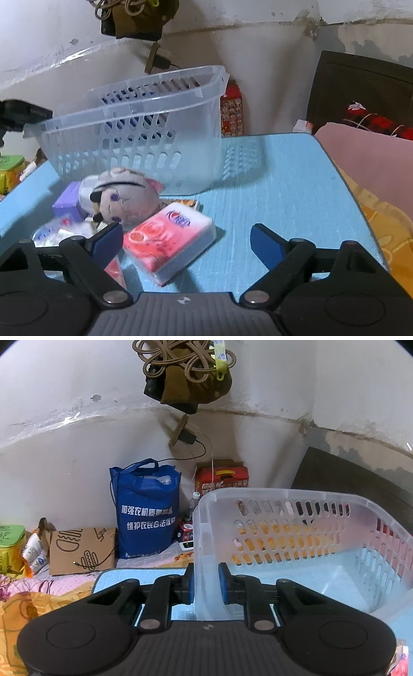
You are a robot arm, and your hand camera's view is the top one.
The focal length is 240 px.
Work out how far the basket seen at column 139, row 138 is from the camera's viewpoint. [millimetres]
258 millimetres

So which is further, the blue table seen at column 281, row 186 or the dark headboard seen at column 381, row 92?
The dark headboard

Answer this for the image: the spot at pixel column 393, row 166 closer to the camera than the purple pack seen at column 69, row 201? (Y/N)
N

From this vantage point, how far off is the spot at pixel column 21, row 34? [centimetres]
72.1 centimetres

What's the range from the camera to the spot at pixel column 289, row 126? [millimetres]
1252 millimetres

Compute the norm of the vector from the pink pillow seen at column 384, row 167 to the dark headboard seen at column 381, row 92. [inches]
14.2 inches

